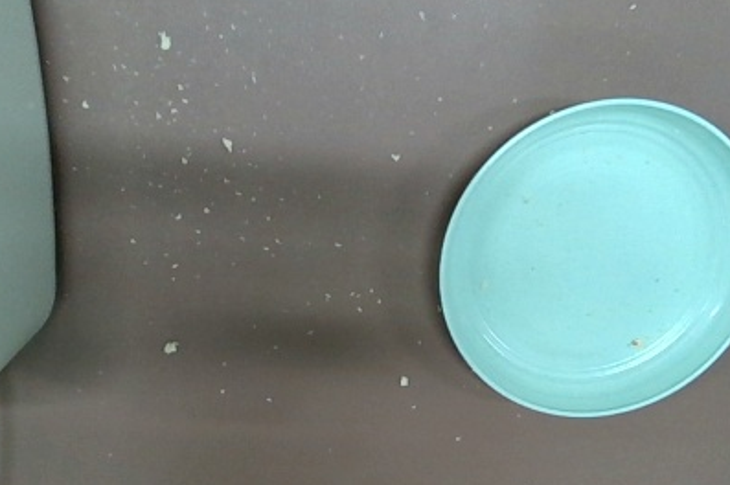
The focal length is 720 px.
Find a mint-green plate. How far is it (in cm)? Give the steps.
Pixel: (609, 239)
Edges: (484, 377), (725, 136)
Size in pixels = sqrt((725 - 484)^2 + (377 - 136)^2) = 341 px
Real size: about 19.8 cm
Distance = focal length * real size / size in pixels = 720 * 19.8 / 341 = 41.8 cm
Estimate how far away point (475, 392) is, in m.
0.47
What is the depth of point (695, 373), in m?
0.45
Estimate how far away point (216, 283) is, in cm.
44.1
